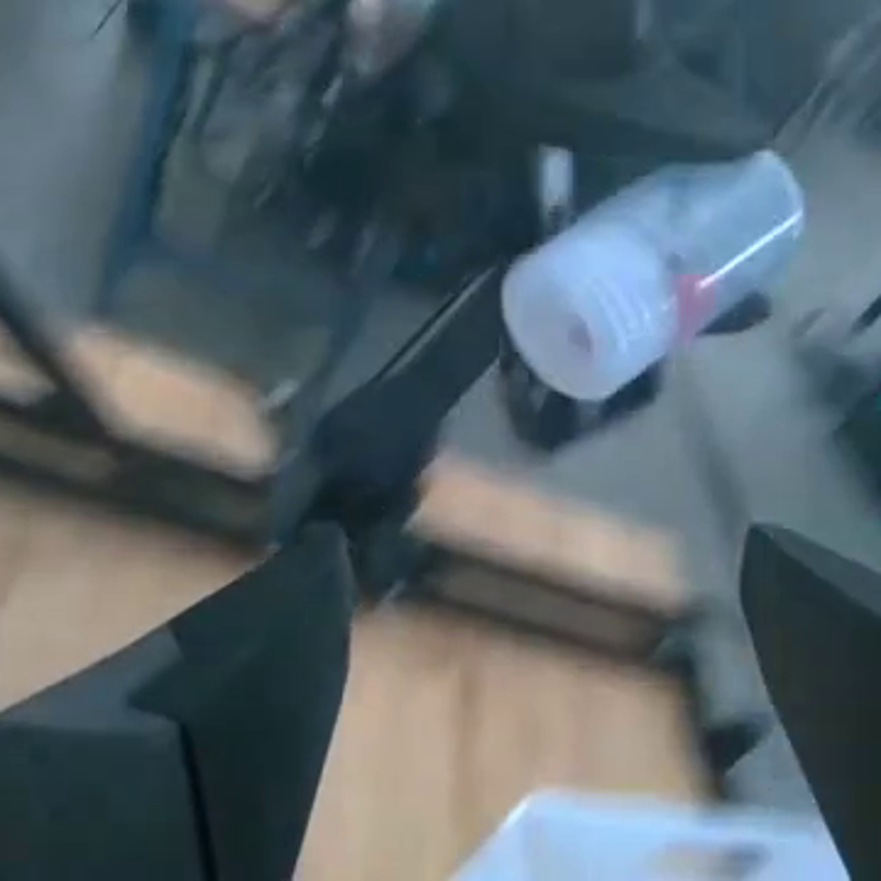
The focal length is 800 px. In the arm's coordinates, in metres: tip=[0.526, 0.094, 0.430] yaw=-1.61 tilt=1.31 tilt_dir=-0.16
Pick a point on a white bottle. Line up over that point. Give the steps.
White bottle: at (681, 245)
Where the gripper would land: below the picture
Offset right in the picture ≈ 0.034 m
Offset up in the picture ≈ 0.100 m
Picture right, in the arm's axes = (cos(yaw), sin(yaw)) = (cos(-1.61), sin(-1.61)) = (-0.039, -0.999)
Picture up, in the arm's axes = (-sin(yaw), cos(yaw)) = (0.999, -0.039)
Move = offset right · picture right + offset up · picture up = 0.034 · (-0.039, -0.999) + 0.100 · (0.999, -0.039) = (0.099, -0.038) m
Target = tip + move = (0.526, 0.094) + (0.099, -0.038) = (0.625, 0.056) m
Distance to move = √(0.099² + (-0.038)²) = 0.106 m
Lined up already (within 0.02 m)? 0.106 ≥ 0.02, so no
